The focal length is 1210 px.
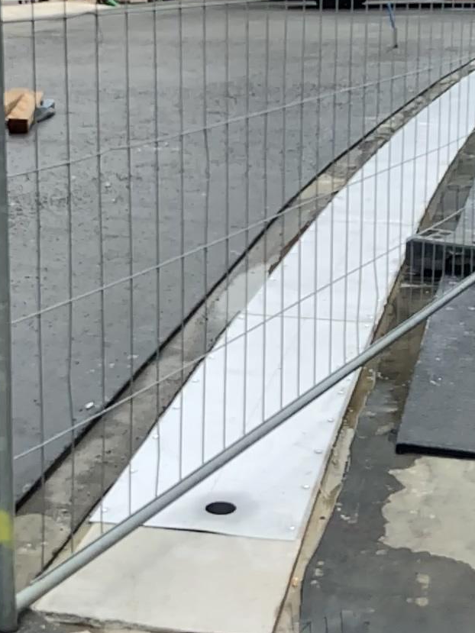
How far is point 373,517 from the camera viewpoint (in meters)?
3.31

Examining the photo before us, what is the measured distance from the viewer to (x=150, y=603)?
2.86 meters

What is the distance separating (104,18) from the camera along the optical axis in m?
2.51

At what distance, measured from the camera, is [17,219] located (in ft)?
7.70

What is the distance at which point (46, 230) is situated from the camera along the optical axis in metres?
2.47

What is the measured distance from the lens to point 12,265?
2.34m

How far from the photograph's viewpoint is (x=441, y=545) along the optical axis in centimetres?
313

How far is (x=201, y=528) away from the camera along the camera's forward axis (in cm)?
318

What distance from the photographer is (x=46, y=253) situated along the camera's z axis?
2.48 m
